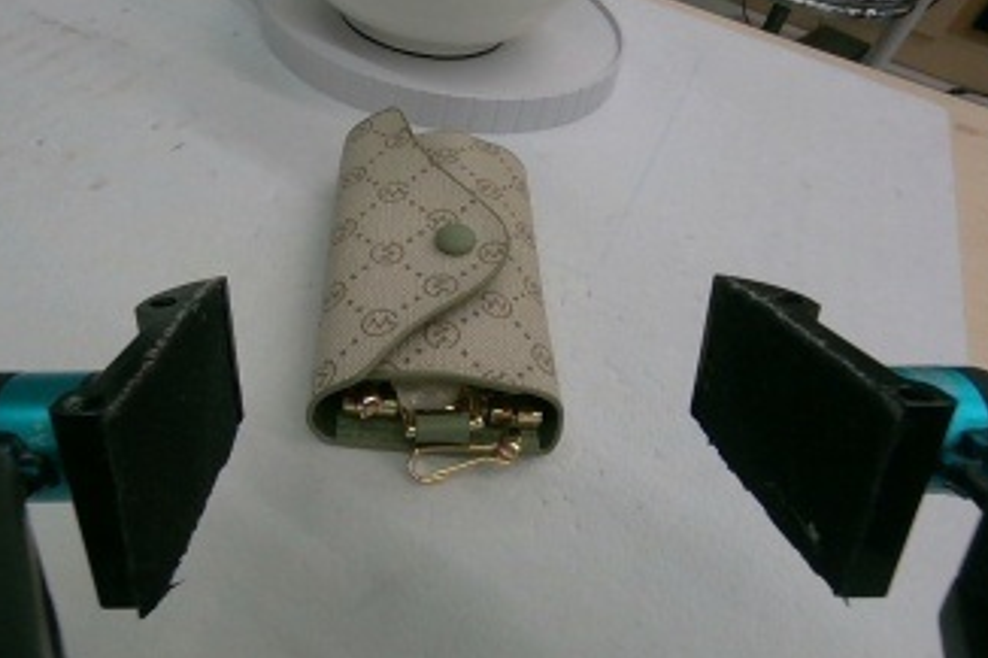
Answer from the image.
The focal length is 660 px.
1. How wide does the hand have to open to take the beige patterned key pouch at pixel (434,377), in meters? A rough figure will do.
about 0.06 meters
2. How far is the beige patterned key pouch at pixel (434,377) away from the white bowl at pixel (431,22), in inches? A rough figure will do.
about 6 inches
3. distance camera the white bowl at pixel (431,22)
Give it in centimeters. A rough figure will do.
about 24 centimeters
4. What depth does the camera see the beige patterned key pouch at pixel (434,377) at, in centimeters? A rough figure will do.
about 15 centimeters
